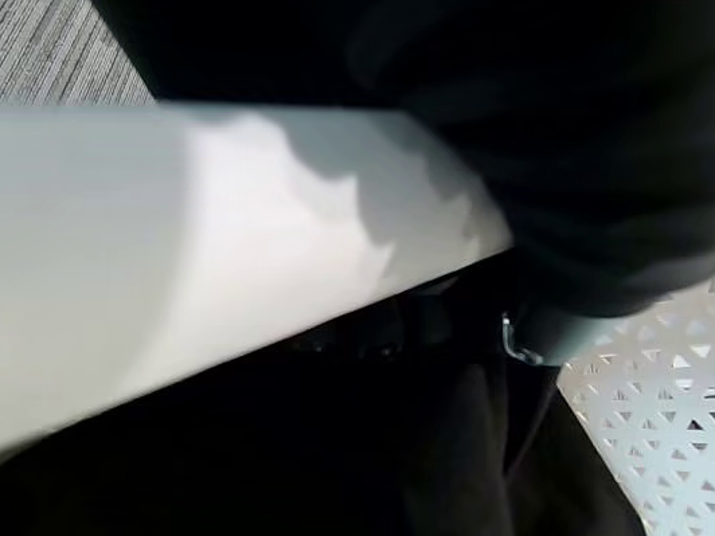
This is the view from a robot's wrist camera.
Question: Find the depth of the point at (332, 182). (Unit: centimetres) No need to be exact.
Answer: I'd estimate 6 cm.

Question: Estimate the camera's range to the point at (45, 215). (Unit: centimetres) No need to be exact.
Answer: The point at (45, 215) sits about 4 cm away.

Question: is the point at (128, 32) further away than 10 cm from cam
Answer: no

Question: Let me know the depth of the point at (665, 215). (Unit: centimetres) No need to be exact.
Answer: Around 6 cm.

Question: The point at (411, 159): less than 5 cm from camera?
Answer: no

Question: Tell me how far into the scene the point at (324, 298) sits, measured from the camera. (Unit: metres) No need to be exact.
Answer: I'd estimate 0.07 m.

